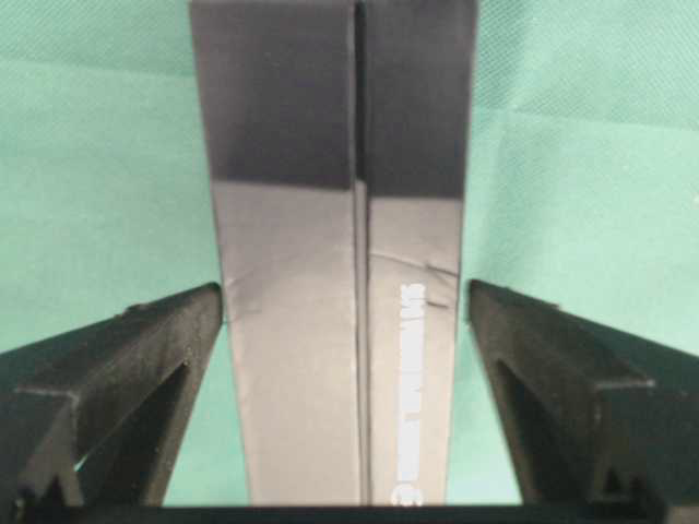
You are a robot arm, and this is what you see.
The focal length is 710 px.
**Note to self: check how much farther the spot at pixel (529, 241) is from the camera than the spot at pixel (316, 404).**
Approximately 7.6 cm.

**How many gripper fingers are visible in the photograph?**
Two gripper fingers

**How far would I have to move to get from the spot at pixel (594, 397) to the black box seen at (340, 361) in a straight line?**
Approximately 8.2 cm.

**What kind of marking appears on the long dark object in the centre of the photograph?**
White lettering

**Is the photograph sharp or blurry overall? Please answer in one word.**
Blurry

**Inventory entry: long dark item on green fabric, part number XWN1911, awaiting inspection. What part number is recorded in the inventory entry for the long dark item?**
XWN1911

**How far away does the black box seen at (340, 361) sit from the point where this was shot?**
Approximately 16.5 cm.

